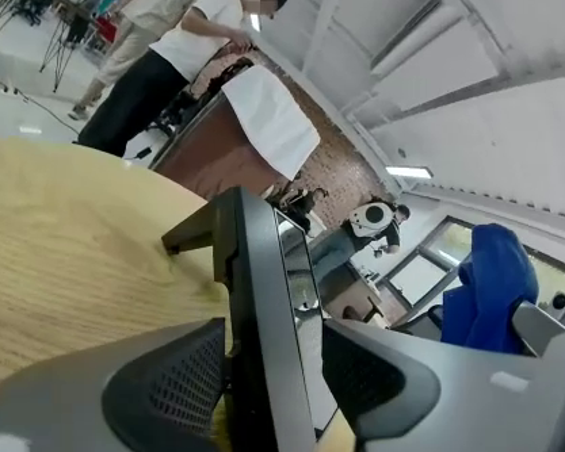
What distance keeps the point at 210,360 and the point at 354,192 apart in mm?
4676

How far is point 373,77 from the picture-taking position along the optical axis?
8.273ft

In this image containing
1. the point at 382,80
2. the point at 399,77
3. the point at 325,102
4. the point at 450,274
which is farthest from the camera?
the point at 325,102

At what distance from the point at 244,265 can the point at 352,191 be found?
4613 mm

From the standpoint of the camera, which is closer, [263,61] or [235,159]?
[235,159]

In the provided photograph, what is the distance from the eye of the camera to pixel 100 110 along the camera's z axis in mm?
799

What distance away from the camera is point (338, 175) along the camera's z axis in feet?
13.89

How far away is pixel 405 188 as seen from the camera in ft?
13.49

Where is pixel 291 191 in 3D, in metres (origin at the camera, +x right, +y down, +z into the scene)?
(0.176, -0.633, 3.701)

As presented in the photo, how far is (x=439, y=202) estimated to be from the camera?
3267mm

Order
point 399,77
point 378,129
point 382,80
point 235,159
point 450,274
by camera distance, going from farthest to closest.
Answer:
1. point 378,129
2. point 450,274
3. point 382,80
4. point 399,77
5. point 235,159

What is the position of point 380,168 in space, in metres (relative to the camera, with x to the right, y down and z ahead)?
(2.145, -1.256, 4.193)

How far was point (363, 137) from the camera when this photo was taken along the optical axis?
392.7 centimetres

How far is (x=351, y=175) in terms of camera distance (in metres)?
4.28

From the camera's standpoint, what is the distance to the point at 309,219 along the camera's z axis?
3.54 m

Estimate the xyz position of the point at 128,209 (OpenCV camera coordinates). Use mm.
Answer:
(-151, -16, 170)

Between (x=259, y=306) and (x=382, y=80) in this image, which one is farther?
(x=382, y=80)

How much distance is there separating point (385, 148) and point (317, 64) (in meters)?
2.12

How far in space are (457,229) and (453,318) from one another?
4.01 metres

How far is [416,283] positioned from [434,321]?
5.747 feet

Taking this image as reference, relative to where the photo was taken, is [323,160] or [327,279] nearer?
[327,279]

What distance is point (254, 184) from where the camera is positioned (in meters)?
0.85

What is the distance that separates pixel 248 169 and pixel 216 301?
693mm
